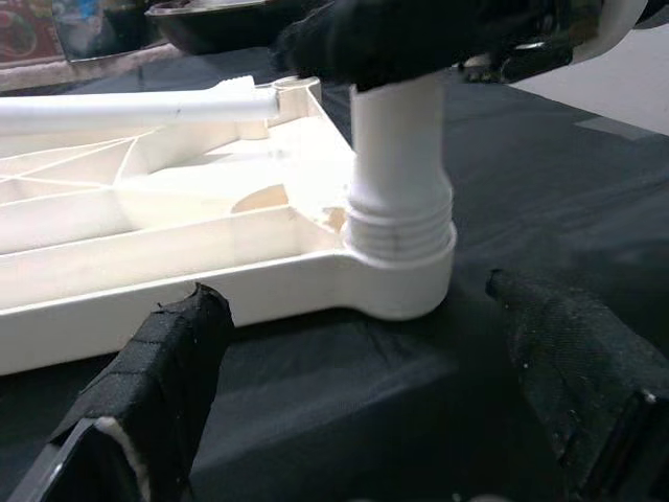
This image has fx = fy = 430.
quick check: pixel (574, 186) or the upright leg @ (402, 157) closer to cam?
the upright leg @ (402, 157)
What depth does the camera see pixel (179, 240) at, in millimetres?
180 mm
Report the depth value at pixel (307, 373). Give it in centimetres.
17.5 cm
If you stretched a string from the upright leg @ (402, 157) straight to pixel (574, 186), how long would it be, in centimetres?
20.6 cm
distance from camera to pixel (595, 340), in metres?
0.069 m
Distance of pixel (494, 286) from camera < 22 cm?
yes
